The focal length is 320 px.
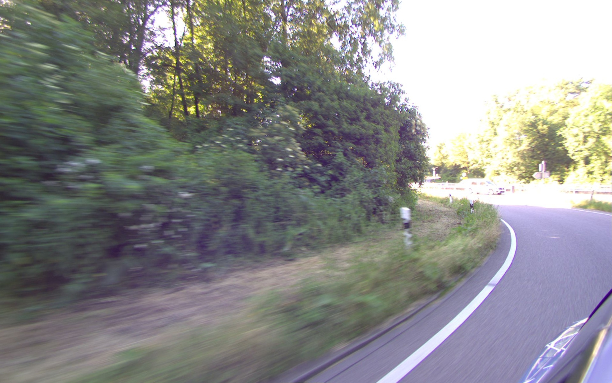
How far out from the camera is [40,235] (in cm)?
433

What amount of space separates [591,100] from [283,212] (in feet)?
215

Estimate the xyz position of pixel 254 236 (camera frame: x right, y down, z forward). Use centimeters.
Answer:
(-110, 108, 724)

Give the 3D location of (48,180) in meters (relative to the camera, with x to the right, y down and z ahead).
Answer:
(-3.94, -0.11, 4.92)

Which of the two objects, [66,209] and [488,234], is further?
[488,234]

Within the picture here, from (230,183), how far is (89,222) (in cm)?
323

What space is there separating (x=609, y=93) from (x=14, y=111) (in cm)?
7016

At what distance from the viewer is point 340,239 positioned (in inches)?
369

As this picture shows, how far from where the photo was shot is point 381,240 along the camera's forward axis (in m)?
9.79

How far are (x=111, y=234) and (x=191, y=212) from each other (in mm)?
1618

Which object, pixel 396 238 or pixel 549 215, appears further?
pixel 549 215

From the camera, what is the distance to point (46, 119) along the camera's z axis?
522 cm

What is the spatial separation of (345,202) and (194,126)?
733cm

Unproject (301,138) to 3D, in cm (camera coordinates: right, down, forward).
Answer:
(-2, -182, 1225)

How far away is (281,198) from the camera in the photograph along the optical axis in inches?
364

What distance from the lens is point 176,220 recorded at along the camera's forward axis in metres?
6.09

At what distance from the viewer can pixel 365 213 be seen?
440 inches

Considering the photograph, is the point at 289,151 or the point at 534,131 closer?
the point at 289,151

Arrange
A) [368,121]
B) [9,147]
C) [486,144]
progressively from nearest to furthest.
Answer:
1. [9,147]
2. [368,121]
3. [486,144]

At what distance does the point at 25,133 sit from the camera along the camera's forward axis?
16.0ft

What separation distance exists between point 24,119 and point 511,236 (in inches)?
484

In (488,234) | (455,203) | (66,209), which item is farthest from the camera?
(455,203)

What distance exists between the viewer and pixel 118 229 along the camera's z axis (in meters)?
5.25
